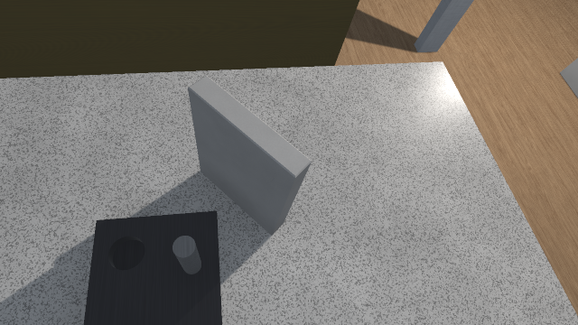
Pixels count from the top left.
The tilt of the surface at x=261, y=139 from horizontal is 1°.
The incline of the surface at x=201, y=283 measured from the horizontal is 0°.
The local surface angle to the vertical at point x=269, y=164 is 0°.
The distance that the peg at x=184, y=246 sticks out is 6 centimetres.
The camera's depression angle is 60°.
